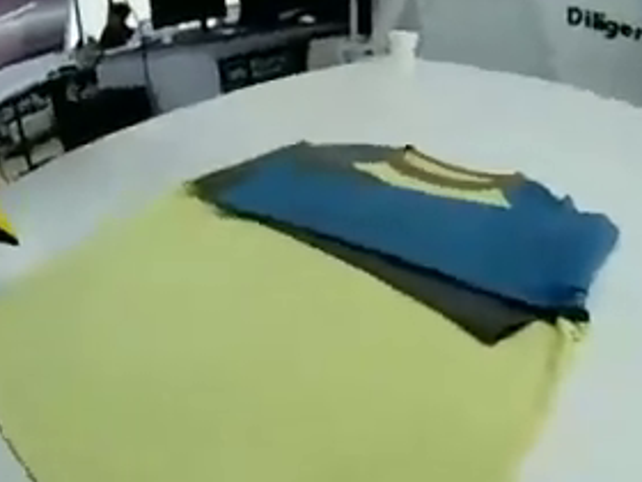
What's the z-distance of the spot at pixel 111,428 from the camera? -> From the viewpoint of this photo, the spot at pixel 111,428 is 20.7 centimeters away.
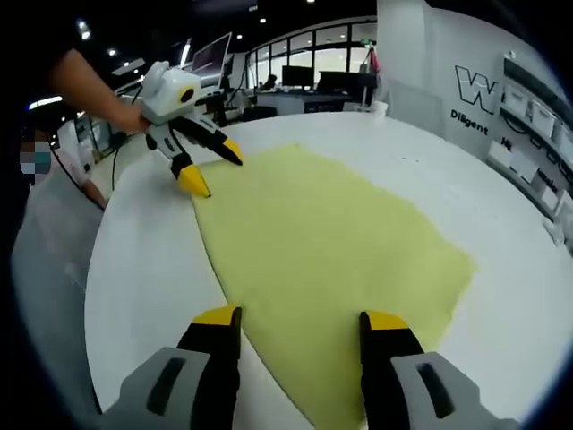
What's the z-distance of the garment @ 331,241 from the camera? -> From the viewpoint of this photo, the garment @ 331,241 is 16.9 centimeters away.
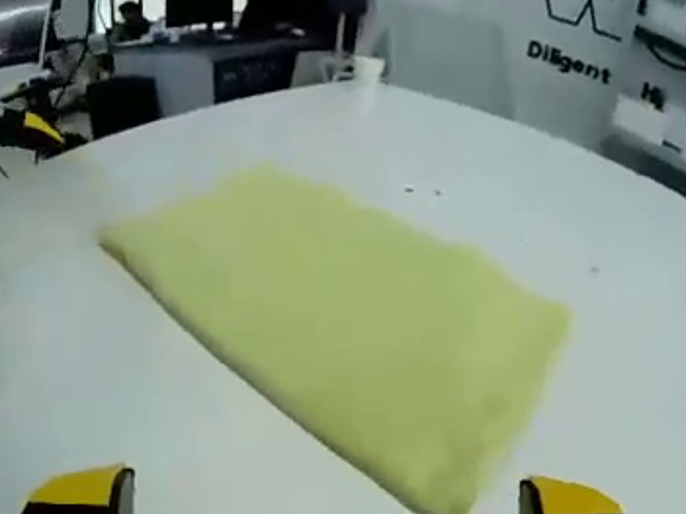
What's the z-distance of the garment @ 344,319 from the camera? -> From the viewpoint of this photo, the garment @ 344,319 is 28.2 centimeters away.
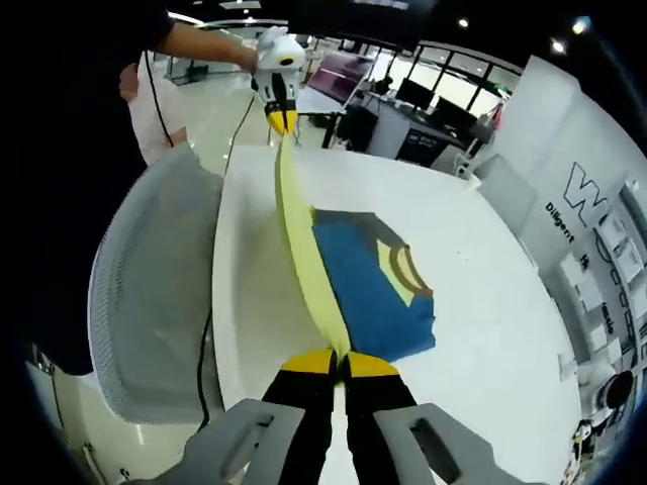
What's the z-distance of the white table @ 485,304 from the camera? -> From the viewpoint of this photo, the white table @ 485,304 is 43.9 centimeters away.
